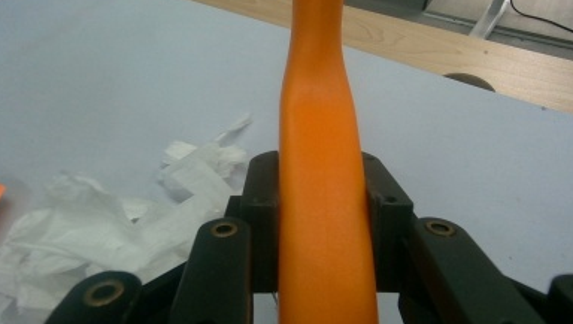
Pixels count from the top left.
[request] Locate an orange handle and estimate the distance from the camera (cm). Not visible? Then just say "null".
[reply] <326, 188>, 8.4 cm
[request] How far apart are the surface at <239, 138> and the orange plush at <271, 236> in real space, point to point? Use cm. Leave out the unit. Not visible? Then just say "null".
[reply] null
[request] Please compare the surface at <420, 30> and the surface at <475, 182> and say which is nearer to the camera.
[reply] surface at <475, 182>
